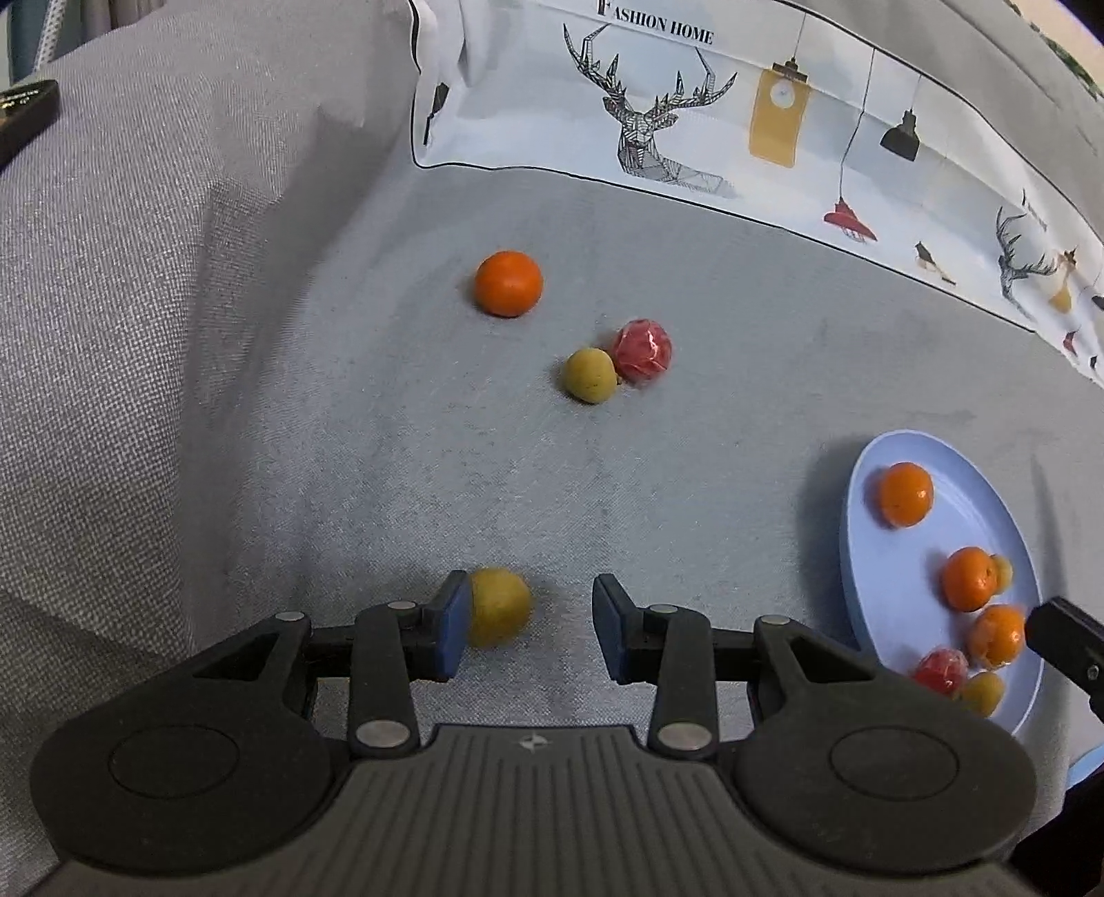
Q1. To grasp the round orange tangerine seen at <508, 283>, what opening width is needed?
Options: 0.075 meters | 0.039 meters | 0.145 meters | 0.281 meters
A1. 0.039 meters

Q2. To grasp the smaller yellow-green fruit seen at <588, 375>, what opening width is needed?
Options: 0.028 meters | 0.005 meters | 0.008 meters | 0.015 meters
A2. 0.028 meters

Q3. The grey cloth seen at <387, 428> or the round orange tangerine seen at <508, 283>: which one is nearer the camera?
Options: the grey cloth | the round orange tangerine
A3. the grey cloth

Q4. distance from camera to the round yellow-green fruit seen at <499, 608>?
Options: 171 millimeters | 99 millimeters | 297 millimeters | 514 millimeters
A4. 171 millimeters

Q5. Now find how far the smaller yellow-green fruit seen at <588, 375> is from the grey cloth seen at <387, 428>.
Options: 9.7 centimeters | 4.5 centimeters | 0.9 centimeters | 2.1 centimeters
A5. 9.7 centimeters

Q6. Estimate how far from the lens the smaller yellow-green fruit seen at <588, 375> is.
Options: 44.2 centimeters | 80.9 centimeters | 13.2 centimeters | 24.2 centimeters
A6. 24.2 centimeters

